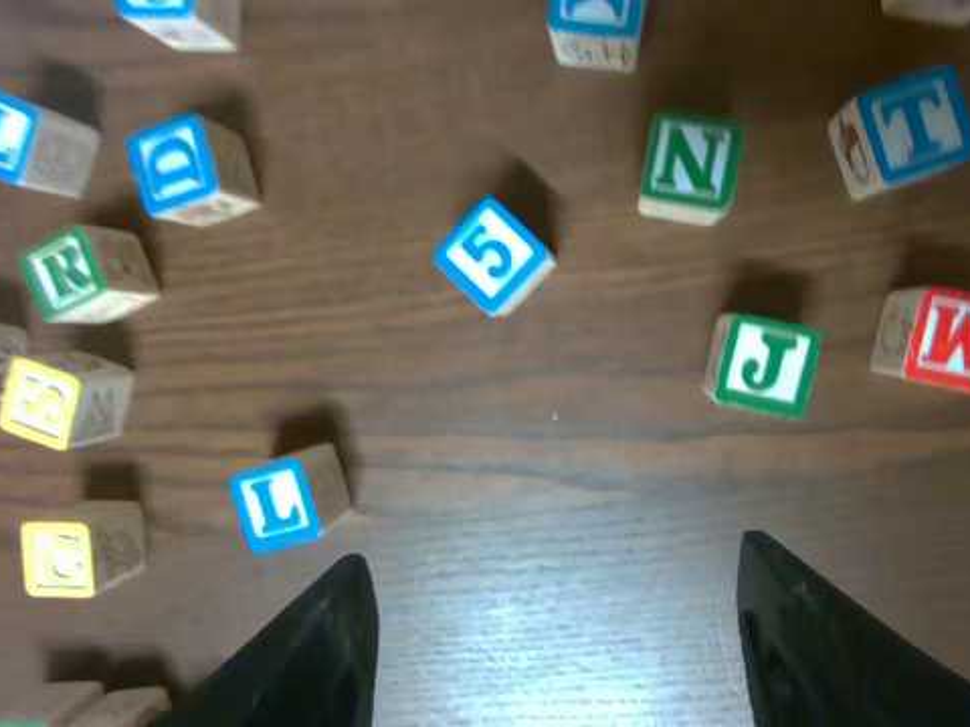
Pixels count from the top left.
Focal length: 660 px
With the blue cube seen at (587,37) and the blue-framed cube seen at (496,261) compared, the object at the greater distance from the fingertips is the blue cube.
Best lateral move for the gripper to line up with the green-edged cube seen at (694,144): right.
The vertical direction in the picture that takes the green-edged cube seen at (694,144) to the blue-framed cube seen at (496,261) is down.
